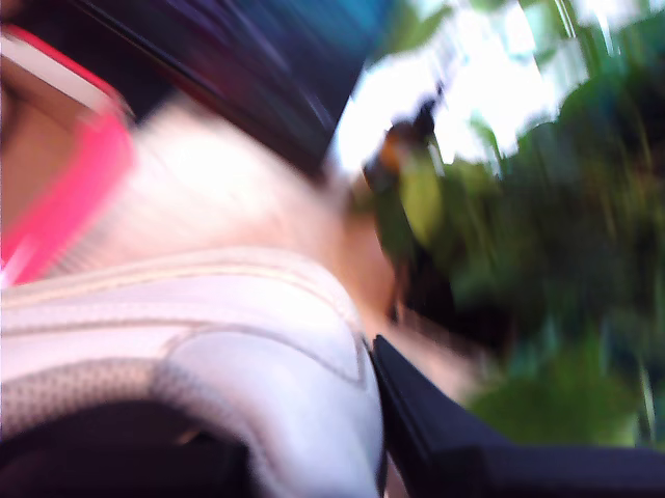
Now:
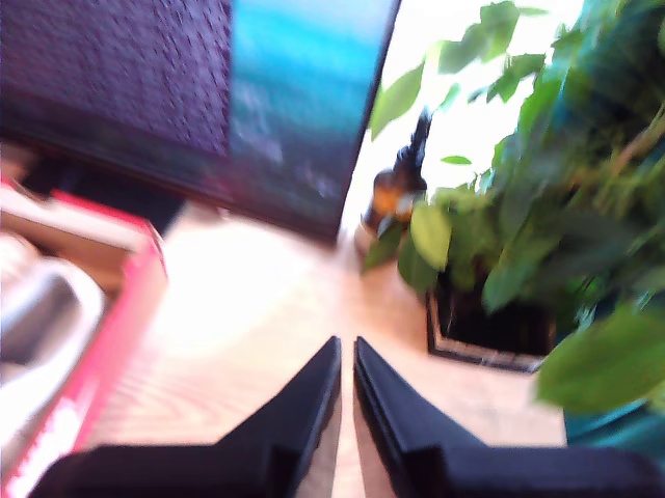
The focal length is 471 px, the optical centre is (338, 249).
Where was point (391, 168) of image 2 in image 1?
[410, 120]
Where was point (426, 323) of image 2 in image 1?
[393, 288]
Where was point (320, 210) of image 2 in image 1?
[313, 138]
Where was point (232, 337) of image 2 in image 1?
[188, 245]
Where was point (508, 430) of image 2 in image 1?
hidden
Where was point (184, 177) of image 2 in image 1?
[177, 56]
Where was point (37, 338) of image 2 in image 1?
out of view
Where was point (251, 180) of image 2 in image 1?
[249, 82]
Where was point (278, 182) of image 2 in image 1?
[278, 94]
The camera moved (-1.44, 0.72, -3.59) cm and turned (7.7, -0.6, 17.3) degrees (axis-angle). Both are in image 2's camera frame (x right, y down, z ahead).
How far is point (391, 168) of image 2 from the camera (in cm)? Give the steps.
Same point in image 1: (410, 120)
Lens distortion: small
Corrected for the turn = (410, 120) rotated by (-7.7, 0.6, -17.3) degrees = (382, 169)
Disparity in x = 382 - 391 = -9 px, too small to triangulate
Estimated depth ≈ 47.2 cm
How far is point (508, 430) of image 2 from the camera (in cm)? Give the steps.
Same point in image 1: hidden, so can't triangulate
Estimated depth ≈ 45.5 cm
